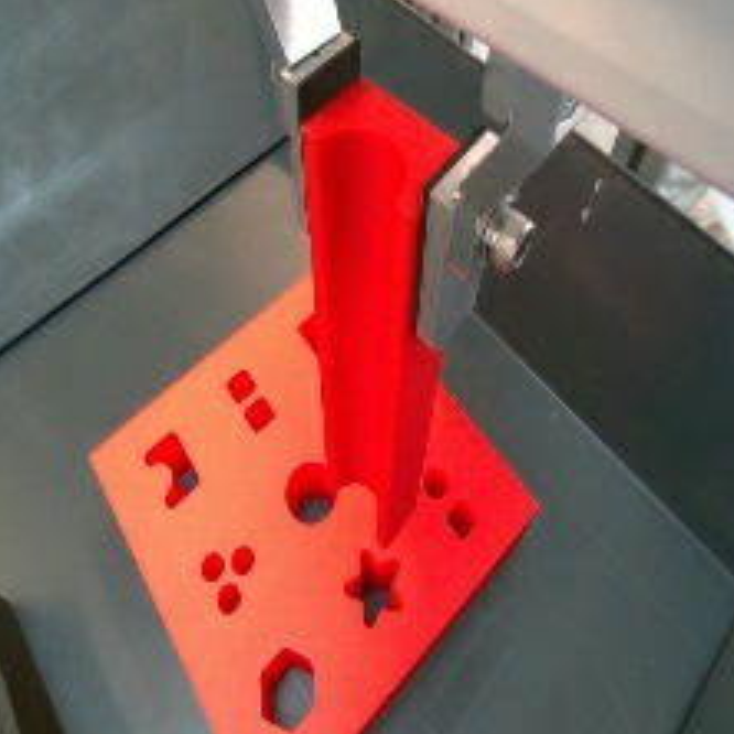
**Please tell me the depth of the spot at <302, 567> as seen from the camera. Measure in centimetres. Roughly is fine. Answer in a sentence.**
I'd estimate 33 centimetres.

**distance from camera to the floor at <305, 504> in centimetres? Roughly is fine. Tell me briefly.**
Depth: 39 centimetres.

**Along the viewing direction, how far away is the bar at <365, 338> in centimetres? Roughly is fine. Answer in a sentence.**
The bar at <365, 338> sits about 16 centimetres away.

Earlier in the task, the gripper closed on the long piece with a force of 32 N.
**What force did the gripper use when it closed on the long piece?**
The gripper closed on it with a force of 32 N.

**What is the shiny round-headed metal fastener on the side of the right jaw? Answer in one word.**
Screw

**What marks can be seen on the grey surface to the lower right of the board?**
Faint, thin scratches

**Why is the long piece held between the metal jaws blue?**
It's red, not blue.

